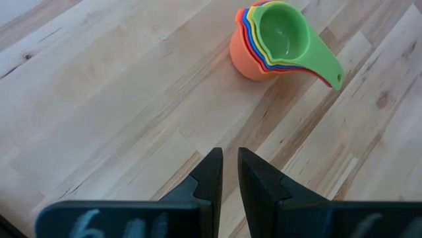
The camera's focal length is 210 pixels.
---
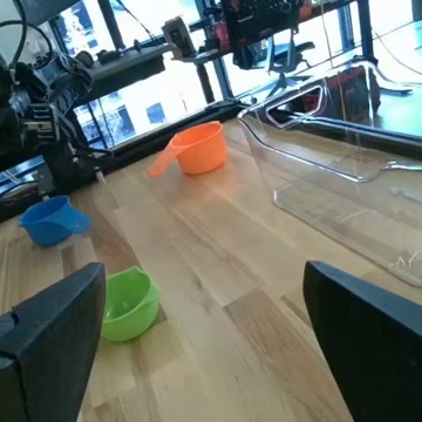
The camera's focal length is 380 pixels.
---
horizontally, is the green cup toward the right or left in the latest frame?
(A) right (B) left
B

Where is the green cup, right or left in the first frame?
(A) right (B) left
A

